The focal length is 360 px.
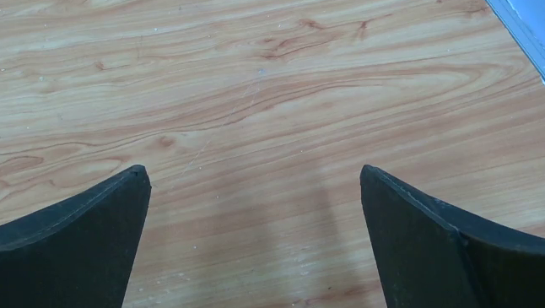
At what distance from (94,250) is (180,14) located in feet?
0.740

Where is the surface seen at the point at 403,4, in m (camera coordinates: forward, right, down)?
(0.284, 0.103, -0.118)

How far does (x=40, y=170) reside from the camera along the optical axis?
8.75 inches

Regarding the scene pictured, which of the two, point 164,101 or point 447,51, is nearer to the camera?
point 164,101

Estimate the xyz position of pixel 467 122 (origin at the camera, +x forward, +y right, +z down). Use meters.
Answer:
(0.242, 0.128, -0.021)

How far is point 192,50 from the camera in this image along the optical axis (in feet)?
0.862

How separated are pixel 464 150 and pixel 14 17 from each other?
34.8 cm

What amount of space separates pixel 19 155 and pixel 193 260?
0.443ft

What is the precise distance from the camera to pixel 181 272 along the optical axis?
20.0 centimetres

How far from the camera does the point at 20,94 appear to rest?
0.802 feet

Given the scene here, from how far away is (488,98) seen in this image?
250 mm

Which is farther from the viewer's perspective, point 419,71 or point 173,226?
point 419,71

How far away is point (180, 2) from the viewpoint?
0.924 feet

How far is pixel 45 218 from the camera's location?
0.302 ft

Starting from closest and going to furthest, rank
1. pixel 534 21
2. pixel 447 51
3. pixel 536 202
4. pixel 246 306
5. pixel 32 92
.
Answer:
pixel 246 306 → pixel 536 202 → pixel 32 92 → pixel 447 51 → pixel 534 21

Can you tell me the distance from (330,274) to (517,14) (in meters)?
0.257

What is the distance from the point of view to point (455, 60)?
26.2 centimetres

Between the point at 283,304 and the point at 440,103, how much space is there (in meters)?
0.165

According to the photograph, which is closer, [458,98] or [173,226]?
[173,226]

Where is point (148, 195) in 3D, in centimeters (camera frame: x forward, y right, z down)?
(14.8, -5.2, 1.7)

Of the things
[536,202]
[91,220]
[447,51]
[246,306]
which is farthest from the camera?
[447,51]

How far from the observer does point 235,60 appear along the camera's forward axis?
0.852ft

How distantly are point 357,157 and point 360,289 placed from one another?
0.254 ft
